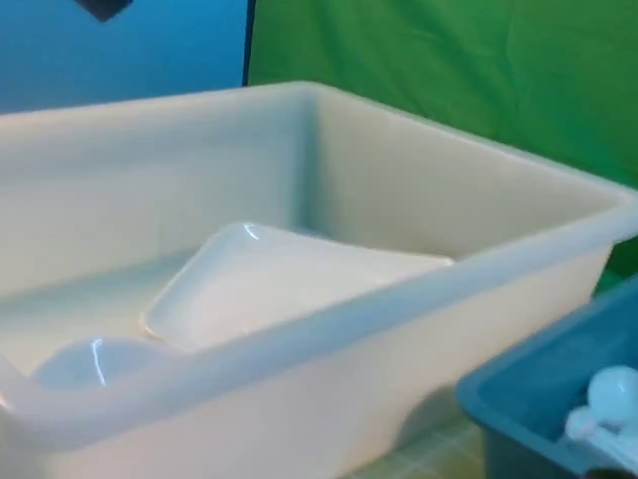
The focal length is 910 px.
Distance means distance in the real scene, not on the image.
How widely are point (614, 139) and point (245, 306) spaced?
323mm

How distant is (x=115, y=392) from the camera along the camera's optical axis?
0.392m

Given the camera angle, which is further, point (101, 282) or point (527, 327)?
point (101, 282)

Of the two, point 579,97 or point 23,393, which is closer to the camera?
point 23,393

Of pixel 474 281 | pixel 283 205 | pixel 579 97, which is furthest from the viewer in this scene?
pixel 283 205

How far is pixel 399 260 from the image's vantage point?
800 mm

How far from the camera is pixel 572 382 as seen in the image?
613 millimetres

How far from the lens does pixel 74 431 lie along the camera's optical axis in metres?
0.374

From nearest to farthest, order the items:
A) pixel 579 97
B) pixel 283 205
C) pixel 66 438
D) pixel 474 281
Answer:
pixel 66 438
pixel 474 281
pixel 579 97
pixel 283 205

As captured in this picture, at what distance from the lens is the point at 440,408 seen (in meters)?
0.615

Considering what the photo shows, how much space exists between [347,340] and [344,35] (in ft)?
1.703

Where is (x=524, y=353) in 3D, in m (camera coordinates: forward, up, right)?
(0.560, -0.071, 0.127)

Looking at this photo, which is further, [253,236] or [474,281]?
[253,236]

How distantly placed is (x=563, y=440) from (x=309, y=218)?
1.499 ft

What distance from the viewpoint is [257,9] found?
3.308 feet

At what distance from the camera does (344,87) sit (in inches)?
36.91

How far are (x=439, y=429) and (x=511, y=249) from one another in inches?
5.65

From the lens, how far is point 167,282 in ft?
2.613

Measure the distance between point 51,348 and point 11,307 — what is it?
72 millimetres

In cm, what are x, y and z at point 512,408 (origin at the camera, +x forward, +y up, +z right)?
(55.7, -10.5, 11.9)

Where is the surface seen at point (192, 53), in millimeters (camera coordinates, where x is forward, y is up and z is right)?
(1606, 319, -219)

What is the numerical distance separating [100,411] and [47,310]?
381mm

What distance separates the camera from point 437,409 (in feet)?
2.003
